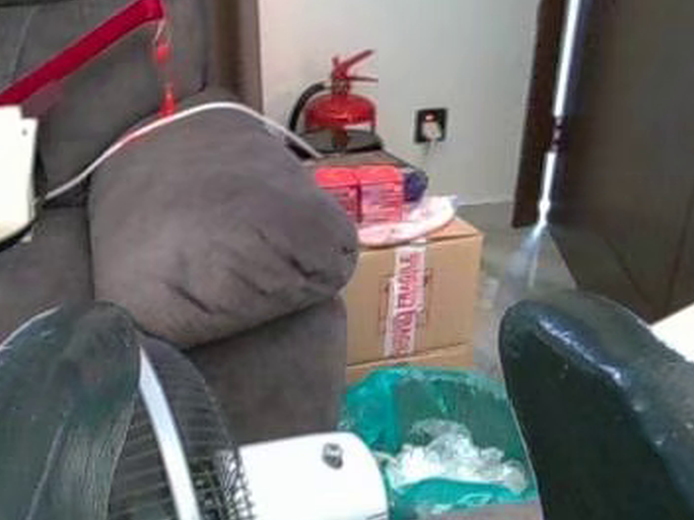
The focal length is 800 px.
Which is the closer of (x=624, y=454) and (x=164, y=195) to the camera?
(x=624, y=454)

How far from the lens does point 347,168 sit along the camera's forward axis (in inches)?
43.79

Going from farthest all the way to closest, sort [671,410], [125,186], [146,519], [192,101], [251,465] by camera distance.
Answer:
1. [192,101]
2. [125,186]
3. [251,465]
4. [146,519]
5. [671,410]

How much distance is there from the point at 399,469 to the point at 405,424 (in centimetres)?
7.1

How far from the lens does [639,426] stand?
0.238 ft

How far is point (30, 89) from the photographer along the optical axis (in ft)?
3.404

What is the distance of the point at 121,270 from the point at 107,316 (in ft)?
2.409

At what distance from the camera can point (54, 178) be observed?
113.3cm

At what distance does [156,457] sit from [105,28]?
2.465 ft

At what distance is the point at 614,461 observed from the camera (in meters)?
0.077

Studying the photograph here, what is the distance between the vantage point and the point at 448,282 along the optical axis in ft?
3.700

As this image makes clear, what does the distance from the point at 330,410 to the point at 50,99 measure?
59.2 centimetres

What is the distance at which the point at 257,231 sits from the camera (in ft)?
2.571

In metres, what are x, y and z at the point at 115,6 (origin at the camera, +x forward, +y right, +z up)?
(1.162, -0.351, 0.384)

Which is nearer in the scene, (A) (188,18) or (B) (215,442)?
(B) (215,442)

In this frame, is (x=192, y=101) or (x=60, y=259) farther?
(x=192, y=101)

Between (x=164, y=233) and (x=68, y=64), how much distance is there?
1.322ft

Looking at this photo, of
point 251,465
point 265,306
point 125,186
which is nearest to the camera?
point 251,465

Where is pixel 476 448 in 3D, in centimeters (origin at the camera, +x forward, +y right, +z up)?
(102.3, 15.9, -23.7)

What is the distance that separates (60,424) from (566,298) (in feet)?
0.190

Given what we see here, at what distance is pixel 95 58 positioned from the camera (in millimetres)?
1110

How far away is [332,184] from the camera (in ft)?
3.581

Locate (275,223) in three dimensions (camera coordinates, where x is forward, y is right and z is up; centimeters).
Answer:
(79.2, -7.4, 3.7)
